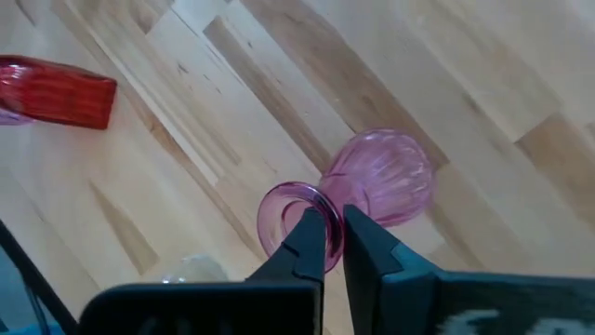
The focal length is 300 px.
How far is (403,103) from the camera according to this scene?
0.25 m

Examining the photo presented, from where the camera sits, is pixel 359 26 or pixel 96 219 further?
pixel 96 219

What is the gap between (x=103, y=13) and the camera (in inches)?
11.57

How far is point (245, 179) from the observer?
10.97 inches

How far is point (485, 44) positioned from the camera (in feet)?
0.76

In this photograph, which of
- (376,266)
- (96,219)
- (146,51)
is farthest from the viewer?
(96,219)

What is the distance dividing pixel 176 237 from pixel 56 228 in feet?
0.48

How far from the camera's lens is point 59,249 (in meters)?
0.33

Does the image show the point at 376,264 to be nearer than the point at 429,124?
Yes

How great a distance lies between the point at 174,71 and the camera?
0.28m

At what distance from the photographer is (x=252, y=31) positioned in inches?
10.50

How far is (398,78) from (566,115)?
127 mm

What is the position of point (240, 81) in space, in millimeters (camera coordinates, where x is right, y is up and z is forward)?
(-57, 78, 272)

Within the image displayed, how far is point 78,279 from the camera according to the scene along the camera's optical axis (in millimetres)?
325

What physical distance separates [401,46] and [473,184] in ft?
0.41

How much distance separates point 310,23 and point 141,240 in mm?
265

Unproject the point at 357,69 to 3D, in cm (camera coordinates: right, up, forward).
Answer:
(4.5, 8.2, 25.2)

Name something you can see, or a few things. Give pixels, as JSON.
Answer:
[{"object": "pink vase", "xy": [376, 186]}]
